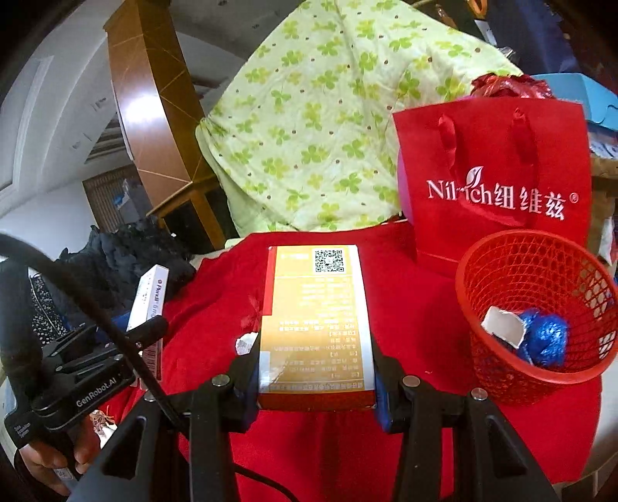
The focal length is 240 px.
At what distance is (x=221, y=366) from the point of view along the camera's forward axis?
43.9 cm

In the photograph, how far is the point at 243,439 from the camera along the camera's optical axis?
269mm

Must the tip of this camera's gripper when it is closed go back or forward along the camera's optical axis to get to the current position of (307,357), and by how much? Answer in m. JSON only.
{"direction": "back", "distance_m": 0.038}

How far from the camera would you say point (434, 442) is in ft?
0.149

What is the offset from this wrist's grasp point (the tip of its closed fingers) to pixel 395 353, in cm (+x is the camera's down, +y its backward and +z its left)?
(8.5, -19.8, -12.3)

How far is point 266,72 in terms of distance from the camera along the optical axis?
839 mm

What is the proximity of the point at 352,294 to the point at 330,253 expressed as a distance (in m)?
0.024

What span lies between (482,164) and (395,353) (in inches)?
12.36

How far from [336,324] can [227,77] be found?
432.9 centimetres

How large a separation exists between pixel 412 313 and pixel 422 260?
0.131 meters

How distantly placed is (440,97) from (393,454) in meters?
0.778

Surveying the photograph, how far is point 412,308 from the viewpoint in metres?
0.394

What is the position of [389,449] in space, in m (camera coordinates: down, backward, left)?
(0.204, -0.206, -0.087)

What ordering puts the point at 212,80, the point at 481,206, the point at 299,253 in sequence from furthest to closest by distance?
1. the point at 212,80
2. the point at 481,206
3. the point at 299,253

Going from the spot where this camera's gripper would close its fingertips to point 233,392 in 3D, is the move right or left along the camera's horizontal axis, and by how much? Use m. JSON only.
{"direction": "left", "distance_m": 0.029}

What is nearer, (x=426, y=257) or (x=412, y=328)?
(x=412, y=328)

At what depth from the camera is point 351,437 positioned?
0.778 feet

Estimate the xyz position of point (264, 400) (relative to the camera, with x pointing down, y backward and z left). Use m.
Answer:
(0.051, -0.084, 0.019)

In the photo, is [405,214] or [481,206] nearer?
[481,206]

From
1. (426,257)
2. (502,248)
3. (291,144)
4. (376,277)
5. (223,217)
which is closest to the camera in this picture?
(502,248)

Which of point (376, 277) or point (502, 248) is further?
point (376, 277)

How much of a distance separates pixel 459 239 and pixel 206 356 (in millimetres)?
573

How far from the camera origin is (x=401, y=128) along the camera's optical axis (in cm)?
34.0

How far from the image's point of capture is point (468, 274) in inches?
9.15

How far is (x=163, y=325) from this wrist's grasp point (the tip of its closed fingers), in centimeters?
13.3

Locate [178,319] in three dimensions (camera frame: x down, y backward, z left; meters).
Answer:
(0.154, -0.666, 0.435)

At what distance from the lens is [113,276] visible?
68.8 cm
